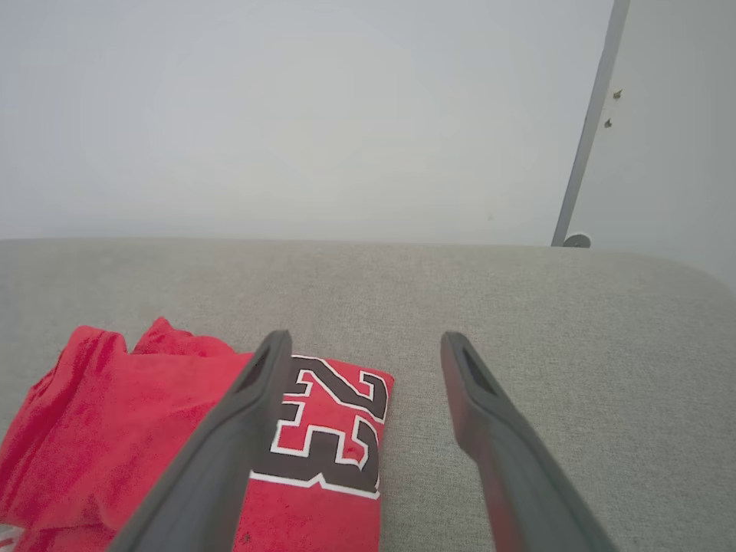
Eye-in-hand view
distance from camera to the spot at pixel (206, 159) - 59.6 centimeters.
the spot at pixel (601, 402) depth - 25.2 centimeters.
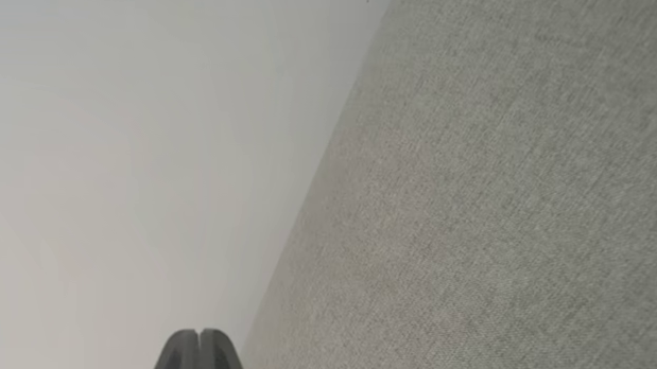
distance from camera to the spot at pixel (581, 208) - 18.5 centimeters.
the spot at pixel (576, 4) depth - 21.3 centimeters.
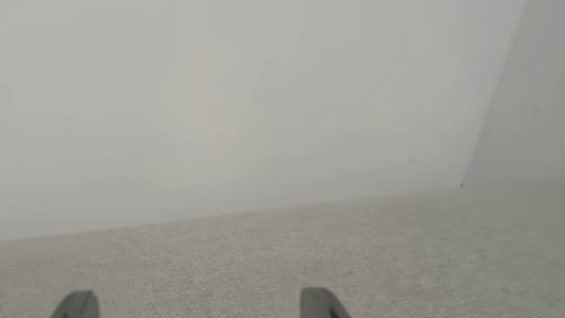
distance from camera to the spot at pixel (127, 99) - 46.4 centimeters.
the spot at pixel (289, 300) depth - 27.4 centimeters.
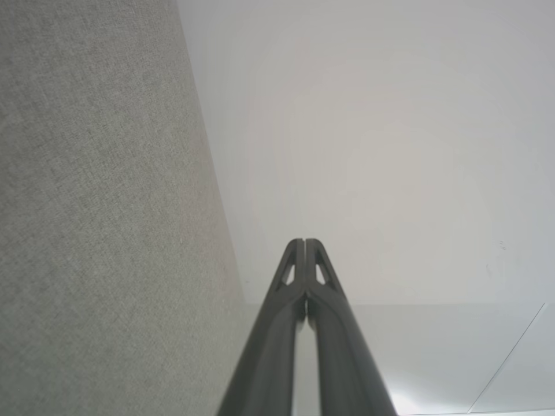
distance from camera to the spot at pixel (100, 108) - 18.8 centimeters.
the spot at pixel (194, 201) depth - 32.7 centimeters.
